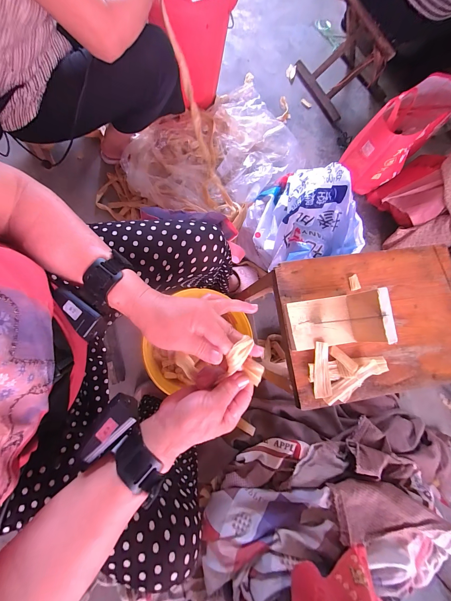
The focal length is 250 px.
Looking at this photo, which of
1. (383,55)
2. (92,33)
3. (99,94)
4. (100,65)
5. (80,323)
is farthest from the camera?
(383,55)

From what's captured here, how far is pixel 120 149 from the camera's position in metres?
0.780

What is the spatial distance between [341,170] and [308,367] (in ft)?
1.664

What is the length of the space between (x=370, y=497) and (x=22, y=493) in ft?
2.117

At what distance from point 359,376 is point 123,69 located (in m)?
0.758

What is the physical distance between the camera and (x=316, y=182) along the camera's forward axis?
24.21 inches

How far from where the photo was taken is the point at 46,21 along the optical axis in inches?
17.50

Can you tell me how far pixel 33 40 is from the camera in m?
0.444

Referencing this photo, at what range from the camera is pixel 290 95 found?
3.170 ft

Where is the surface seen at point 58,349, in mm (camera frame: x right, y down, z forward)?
(-208, 57, 296)

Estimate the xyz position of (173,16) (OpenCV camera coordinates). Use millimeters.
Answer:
(-138, -734, 577)

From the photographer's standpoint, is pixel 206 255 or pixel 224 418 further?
pixel 206 255

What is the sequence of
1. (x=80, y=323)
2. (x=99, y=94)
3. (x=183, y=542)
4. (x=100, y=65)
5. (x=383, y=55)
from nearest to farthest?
(x=80, y=323)
(x=183, y=542)
(x=100, y=65)
(x=99, y=94)
(x=383, y=55)

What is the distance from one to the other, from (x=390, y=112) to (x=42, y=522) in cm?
113.3

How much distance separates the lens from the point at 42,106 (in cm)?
54.1

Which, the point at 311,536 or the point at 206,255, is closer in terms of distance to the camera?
the point at 206,255

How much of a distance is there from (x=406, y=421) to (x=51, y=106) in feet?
3.935

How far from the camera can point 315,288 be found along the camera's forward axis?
0.434 metres

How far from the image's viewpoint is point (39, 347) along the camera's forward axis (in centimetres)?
23.3

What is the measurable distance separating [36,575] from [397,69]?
161.2 centimetres

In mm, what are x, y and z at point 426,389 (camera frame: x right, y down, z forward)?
(615, 266, 847)

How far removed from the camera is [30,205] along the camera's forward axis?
0.263 metres

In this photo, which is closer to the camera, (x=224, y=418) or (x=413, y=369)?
(x=224, y=418)
